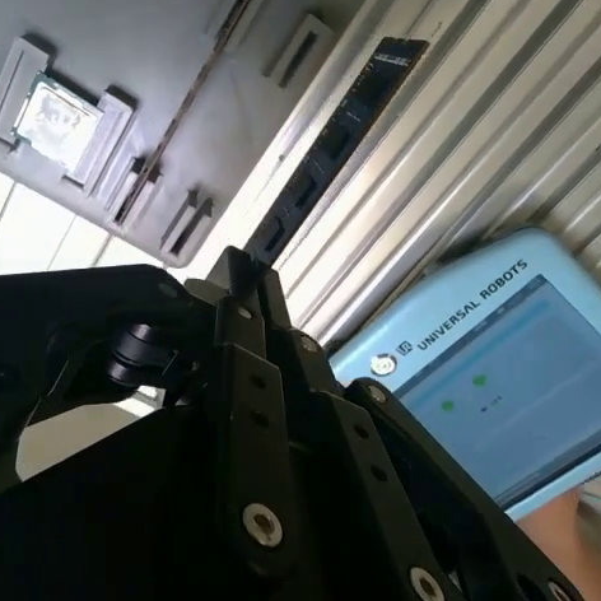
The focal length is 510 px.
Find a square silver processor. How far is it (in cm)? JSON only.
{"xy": [56, 121], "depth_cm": 26.3}
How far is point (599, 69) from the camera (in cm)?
27.3
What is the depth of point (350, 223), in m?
0.314
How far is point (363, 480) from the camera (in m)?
0.075
